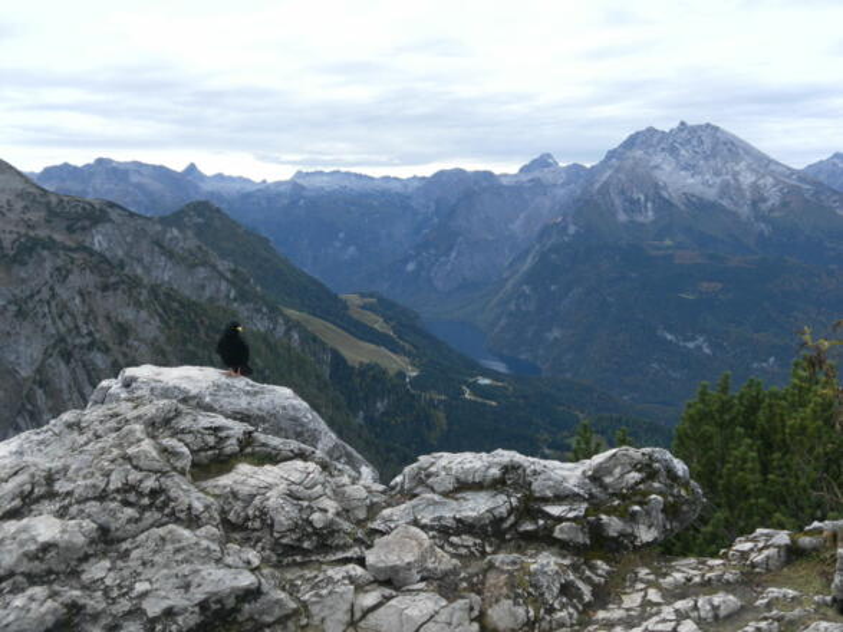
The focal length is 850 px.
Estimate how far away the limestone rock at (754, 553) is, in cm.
405.0
